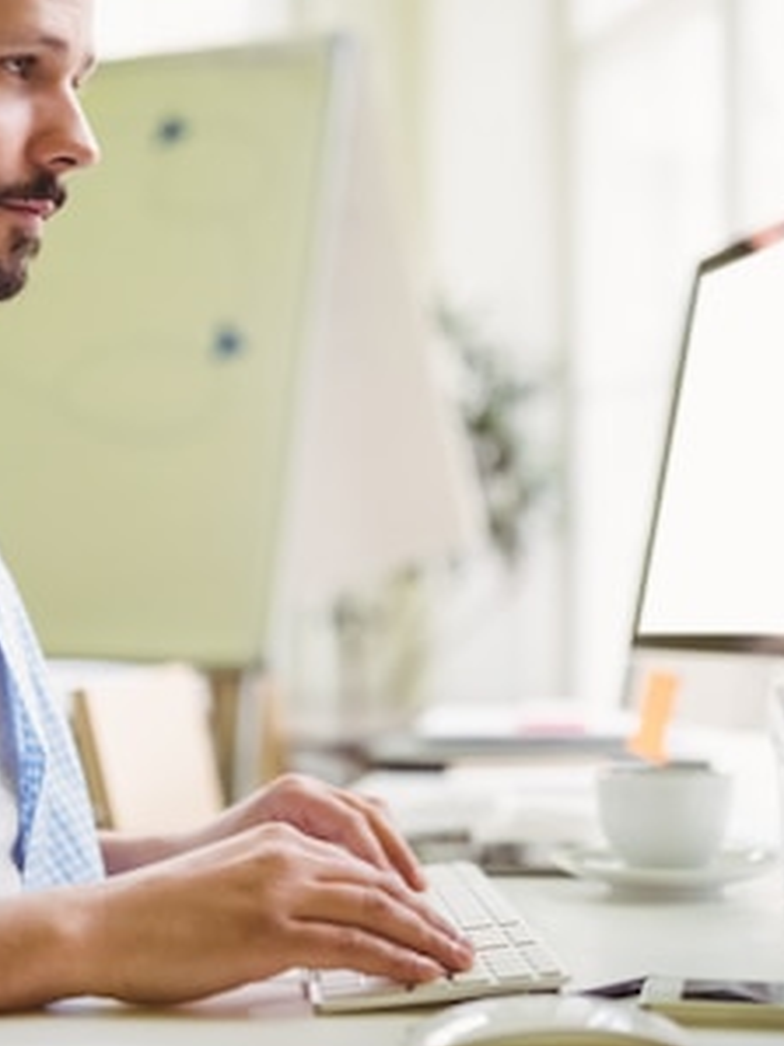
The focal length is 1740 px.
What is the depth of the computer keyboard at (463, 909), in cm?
77.4
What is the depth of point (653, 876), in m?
1.06
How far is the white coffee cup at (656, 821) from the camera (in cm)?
108.7
